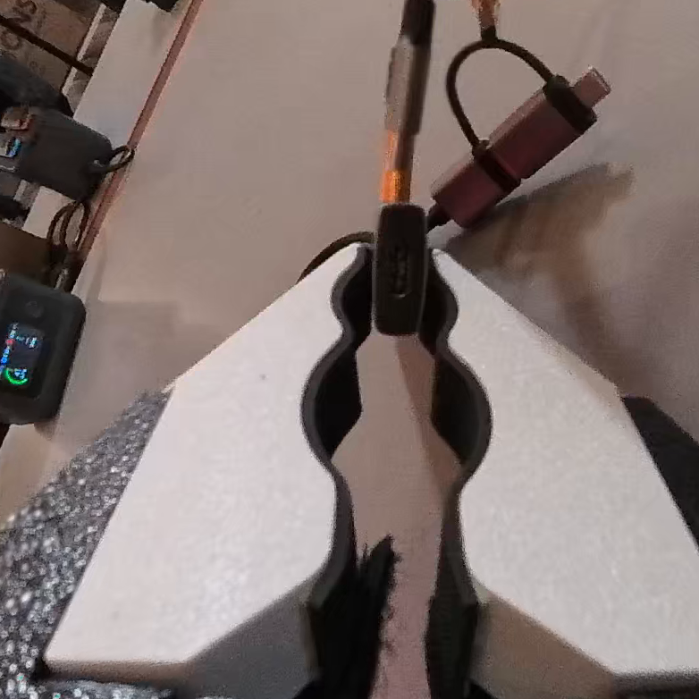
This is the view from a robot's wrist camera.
The distance from the camera to the dangling adapter near (514, 155) is 19.2 centimeters.
As the crow flies, the dangling adapter near (514, 155) to pixel (615, 296) is 5.0 centimeters.
The camera sees pixel (534, 75) at a depth of 21.3 centimeters.
For pixel (495, 299) versus pixel (571, 618), the deeper object is pixel (495, 299).
The distance from the camera to pixel (615, 296) is 16.8 centimeters.
The actual distance between pixel (404, 612) and pixel (571, 618) is close to 12.8 centimeters.
